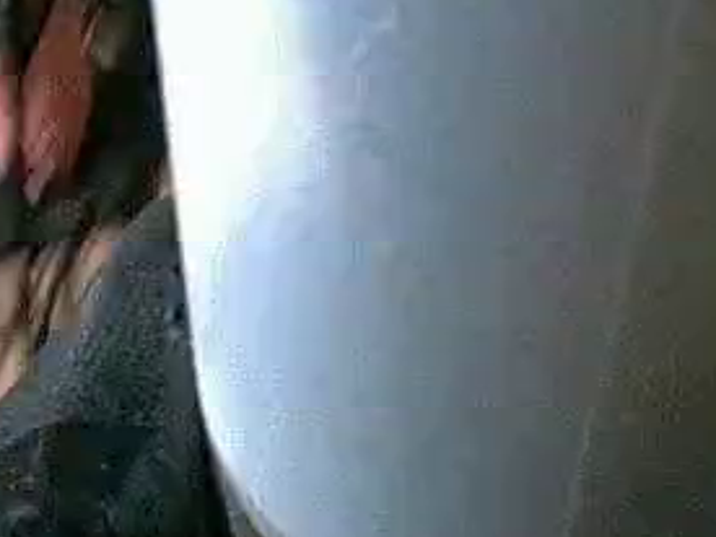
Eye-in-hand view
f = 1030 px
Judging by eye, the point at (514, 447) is 6 cm from the camera.
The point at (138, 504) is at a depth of 6 cm.
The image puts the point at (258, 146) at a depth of 5 cm.
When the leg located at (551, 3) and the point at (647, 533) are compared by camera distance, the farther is the point at (647, 533).
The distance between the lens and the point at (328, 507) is 7 cm.
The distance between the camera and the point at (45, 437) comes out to 6 cm.
